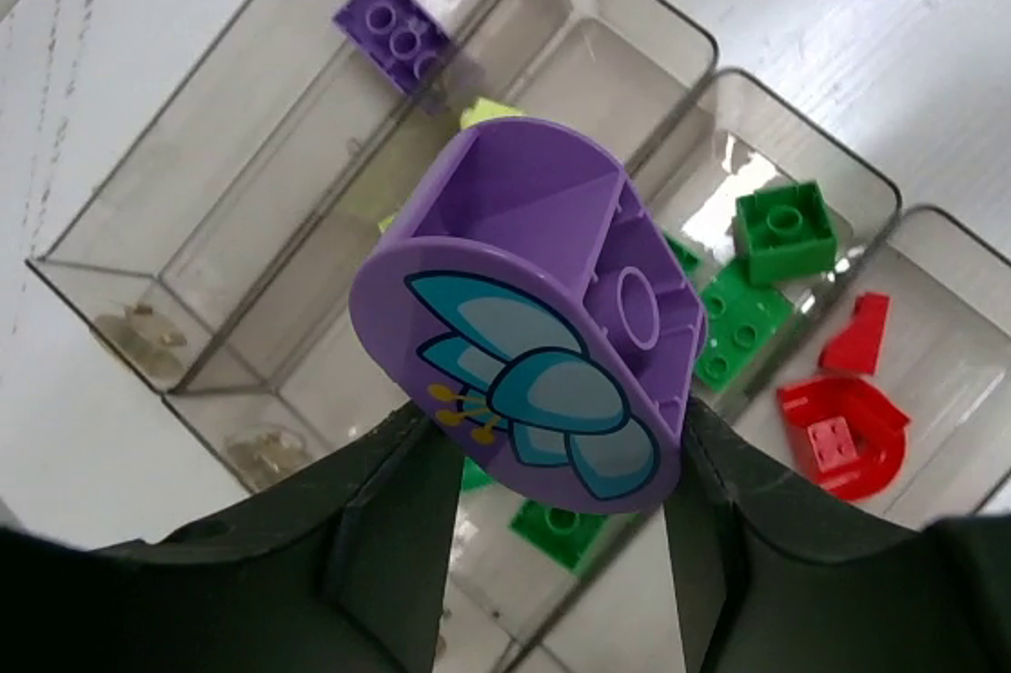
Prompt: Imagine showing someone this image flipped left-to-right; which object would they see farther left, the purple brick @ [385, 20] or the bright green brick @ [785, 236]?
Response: The bright green brick.

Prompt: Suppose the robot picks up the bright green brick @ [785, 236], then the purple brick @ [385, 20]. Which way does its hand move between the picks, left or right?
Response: Left.

